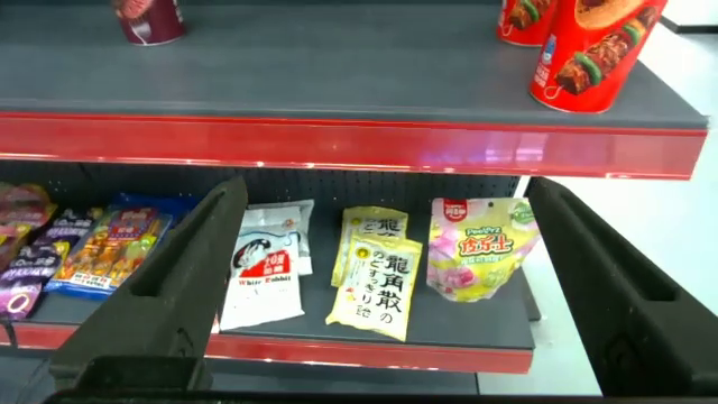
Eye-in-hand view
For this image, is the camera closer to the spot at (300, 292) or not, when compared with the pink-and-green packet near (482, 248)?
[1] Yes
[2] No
2
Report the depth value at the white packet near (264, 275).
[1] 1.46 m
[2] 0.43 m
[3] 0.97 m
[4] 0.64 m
4
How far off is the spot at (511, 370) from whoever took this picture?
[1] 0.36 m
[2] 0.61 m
2
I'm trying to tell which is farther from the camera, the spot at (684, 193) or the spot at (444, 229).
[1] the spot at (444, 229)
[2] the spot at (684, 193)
2
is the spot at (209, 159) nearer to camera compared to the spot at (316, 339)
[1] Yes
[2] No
1
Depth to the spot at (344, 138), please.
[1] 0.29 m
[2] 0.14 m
1
